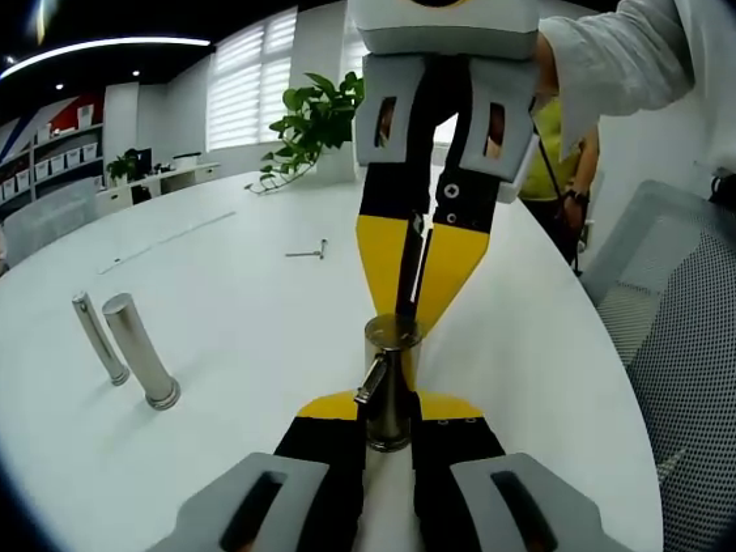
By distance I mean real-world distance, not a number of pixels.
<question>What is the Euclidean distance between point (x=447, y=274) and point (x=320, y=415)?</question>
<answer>approx. 0.065 m</answer>
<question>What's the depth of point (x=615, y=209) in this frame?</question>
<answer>approx. 1.497 m</answer>
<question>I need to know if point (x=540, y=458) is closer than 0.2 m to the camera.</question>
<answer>yes</answer>
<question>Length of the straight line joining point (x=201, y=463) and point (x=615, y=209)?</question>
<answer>approx. 2.552 m</answer>
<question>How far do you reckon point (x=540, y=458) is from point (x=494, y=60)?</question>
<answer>approx. 0.184 m</answer>
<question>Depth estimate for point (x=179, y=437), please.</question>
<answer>approx. 0.098 m</answer>
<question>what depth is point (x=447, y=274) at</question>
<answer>approx. 0.093 m</answer>
